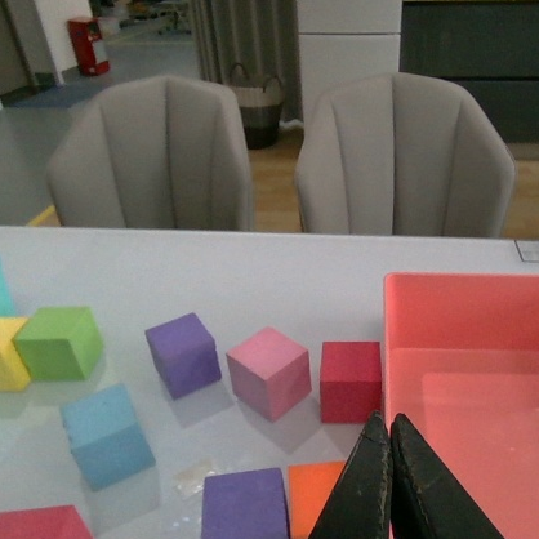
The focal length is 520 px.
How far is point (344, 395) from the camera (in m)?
0.510
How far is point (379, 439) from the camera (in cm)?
8.9
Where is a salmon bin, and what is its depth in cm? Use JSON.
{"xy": [533, 381], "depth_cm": 57.7}
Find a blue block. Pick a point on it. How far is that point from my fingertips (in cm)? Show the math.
Where the fingertips would meet: pixel (386, 431), depth ~ 10.0 cm
Blue block: pixel (108, 445), depth ~ 45.1 cm
Forward = object depth - fingertip depth = 45.1 - 10.0 = 35.1 cm
Right of the fingertips ~ -21.7 cm
Down from the fingertips ~ 9.2 cm
Straight-line distance = sqrt(forward**2 + right**2 + down**2) = sqrt(35.1**2 + (-21.7)**2 + 9.2**2) = 42.3 cm
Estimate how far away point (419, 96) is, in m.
1.079
